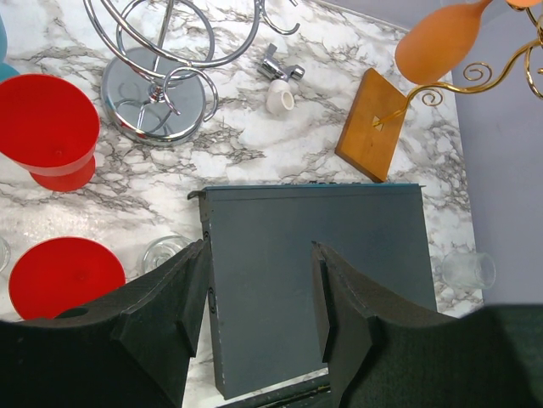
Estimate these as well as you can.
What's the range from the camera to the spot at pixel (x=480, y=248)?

Close to 82.1 cm.

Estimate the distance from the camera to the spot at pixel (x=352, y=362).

Close to 7.9 cm.

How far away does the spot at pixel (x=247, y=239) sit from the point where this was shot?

I'd say 48.5 cm.

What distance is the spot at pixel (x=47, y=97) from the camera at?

Roughly 28.9 cm.

